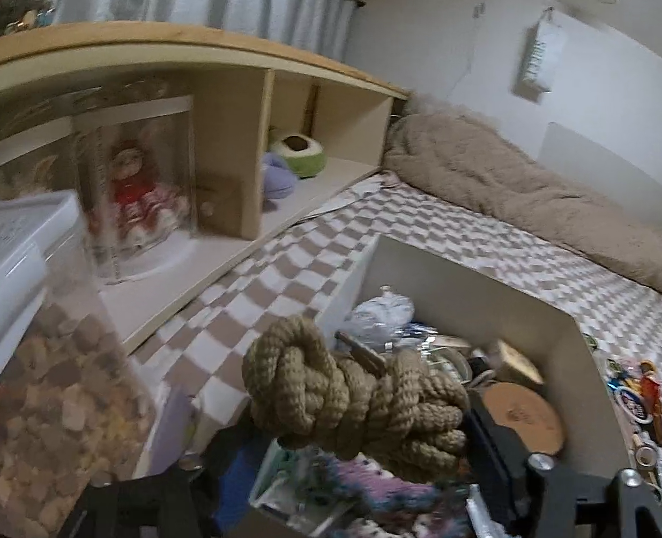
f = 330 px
Q: Give me the depth of pixel 450,70. Reply in plain English.
A: Roughly 108.8 cm.
Q: distance from pixel 450,70 to pixel 439,200? Reply in plain English.
A: My estimate is 62.5 cm.
Q: How far back from the lens is pixel 149,189? Reply in plain English.
A: I'd estimate 39.1 cm.
